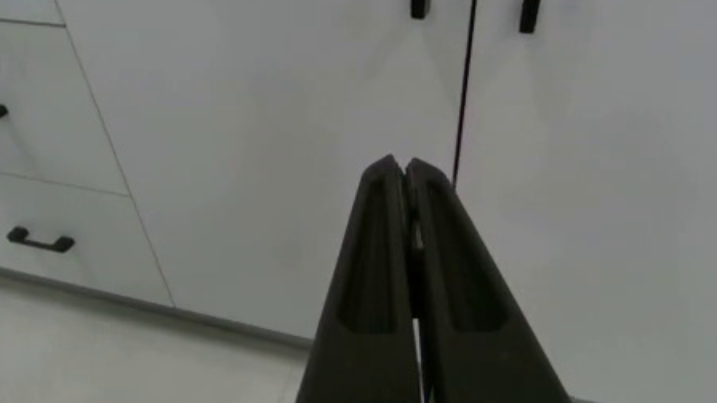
Input: How much distance separates the camera from pixel column 208, row 362? Reply in plain English.
Output: Estimated at 0.825 m.
Input: What is the Euclidean distance between pixel column 528, row 87 and pixel column 72, row 136? Reply in plain English.
Output: It comes to 0.511 m.
Input: please estimate depth for pixel column 308, row 282
Reply in plain English.
Output: 0.644 m from the camera.
Input: Quick one: depth of pixel column 575, row 53? Reply in plain English.
Output: I'd say 0.369 m.
